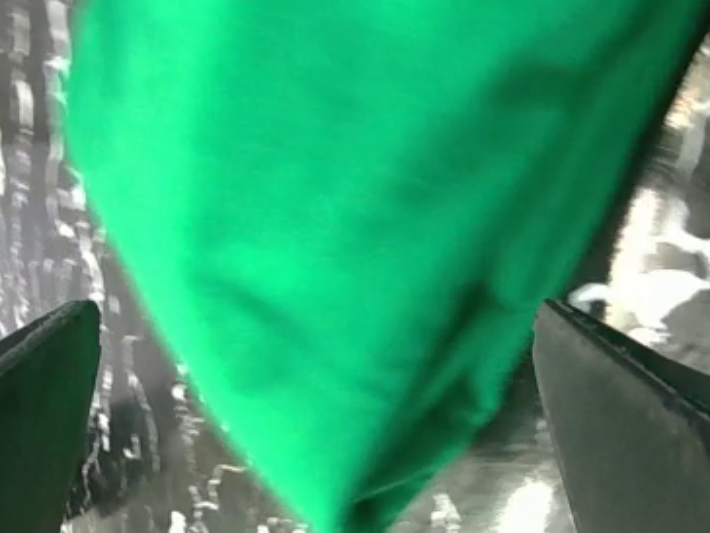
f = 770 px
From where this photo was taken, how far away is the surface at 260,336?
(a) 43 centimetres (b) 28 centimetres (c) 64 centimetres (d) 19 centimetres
d

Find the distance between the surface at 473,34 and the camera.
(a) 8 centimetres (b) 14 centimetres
b

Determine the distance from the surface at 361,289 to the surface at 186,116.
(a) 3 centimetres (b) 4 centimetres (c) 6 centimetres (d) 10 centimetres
c

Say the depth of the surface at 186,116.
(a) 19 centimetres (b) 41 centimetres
a

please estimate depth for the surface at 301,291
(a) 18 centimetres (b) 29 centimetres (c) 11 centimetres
a

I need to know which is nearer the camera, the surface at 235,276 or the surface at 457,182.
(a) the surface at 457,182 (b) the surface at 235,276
a

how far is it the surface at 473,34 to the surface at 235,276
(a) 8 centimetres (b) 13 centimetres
a

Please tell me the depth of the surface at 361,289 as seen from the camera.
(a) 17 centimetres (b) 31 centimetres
a

